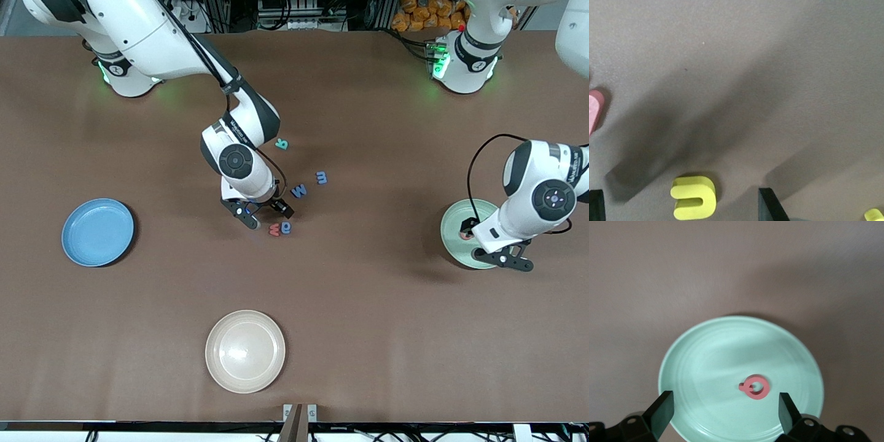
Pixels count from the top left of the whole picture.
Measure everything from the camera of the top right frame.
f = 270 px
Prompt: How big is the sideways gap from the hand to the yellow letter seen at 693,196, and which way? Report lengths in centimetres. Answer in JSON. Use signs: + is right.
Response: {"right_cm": 0.8}

